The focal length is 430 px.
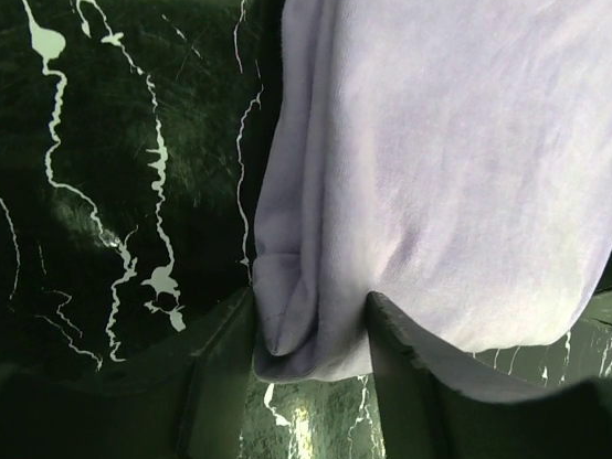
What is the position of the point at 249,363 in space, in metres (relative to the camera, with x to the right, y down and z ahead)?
(-0.018, 0.043, 0.136)

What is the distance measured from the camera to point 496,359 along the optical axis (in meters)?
0.28

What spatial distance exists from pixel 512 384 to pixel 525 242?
0.15 metres

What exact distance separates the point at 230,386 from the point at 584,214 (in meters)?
0.22

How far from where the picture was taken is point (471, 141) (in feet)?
0.58

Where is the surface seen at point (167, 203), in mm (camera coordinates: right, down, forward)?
(-41, -8, 130)

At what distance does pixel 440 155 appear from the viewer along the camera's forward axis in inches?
6.58

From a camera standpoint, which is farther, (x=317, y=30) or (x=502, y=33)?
(x=502, y=33)

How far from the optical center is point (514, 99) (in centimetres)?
18.7

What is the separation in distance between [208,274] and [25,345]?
54 mm

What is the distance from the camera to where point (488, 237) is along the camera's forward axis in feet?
0.62

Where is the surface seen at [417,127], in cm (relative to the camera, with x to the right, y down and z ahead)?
(4.1, -3.7, 15.8)

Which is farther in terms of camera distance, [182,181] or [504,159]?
[504,159]

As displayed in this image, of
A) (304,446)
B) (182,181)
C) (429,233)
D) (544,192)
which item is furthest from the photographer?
(544,192)

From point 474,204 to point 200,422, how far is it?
145mm

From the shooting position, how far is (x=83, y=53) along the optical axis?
0.360 ft

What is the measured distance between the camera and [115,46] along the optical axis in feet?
0.37

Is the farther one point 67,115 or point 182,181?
point 182,181

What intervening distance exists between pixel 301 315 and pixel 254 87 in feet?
0.24

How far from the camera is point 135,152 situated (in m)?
0.12

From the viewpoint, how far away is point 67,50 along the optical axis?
10.8cm

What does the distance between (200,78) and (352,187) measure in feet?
0.18

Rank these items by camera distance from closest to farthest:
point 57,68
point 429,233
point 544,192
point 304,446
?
1. point 57,68
2. point 429,233
3. point 304,446
4. point 544,192
